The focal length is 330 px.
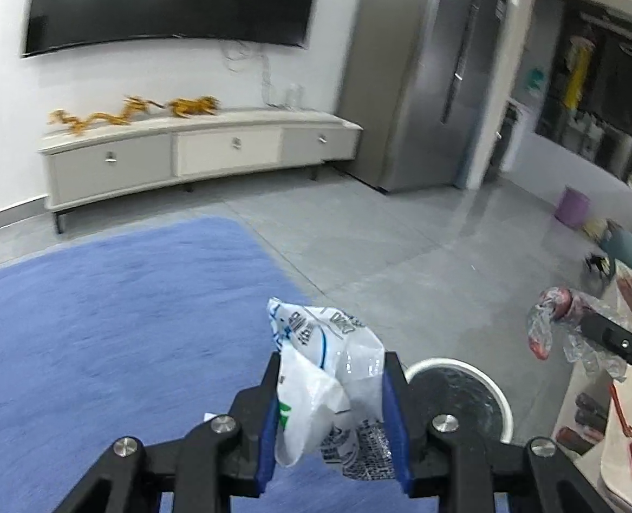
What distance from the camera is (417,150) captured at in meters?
2.028

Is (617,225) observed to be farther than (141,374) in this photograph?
Yes

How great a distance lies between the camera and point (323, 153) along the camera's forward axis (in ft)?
6.553

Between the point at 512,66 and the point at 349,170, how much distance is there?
5.615 ft

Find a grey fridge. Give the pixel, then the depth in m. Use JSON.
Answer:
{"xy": [425, 72], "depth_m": 1.675}

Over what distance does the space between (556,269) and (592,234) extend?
1604 mm

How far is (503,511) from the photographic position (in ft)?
0.683

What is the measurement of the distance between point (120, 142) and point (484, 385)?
5.113ft

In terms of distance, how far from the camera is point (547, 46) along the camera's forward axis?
2532 mm

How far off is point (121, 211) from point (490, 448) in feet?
5.609

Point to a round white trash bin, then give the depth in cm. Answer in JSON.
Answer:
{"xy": [464, 396], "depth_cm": 62.3}

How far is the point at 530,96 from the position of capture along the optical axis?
9.587ft

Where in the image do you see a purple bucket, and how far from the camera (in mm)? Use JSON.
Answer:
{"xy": [572, 204], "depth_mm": 2550}

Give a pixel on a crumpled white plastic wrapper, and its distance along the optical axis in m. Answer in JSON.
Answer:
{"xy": [326, 385], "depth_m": 0.094}

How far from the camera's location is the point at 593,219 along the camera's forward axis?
2.671 meters

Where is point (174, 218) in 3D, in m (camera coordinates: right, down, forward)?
(-0.657, -0.179, 1.437)

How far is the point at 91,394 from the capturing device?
24.4cm

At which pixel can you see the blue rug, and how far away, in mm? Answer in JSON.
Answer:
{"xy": [68, 370], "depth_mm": 255}

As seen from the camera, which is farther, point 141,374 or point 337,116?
point 337,116

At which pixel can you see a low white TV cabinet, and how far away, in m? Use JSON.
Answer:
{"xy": [198, 152], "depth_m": 1.497}

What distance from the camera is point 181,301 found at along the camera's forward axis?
1.215 feet

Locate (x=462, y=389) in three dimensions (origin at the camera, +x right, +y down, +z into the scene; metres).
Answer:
(0.313, 0.285, 0.622)

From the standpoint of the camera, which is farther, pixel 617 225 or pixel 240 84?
pixel 617 225
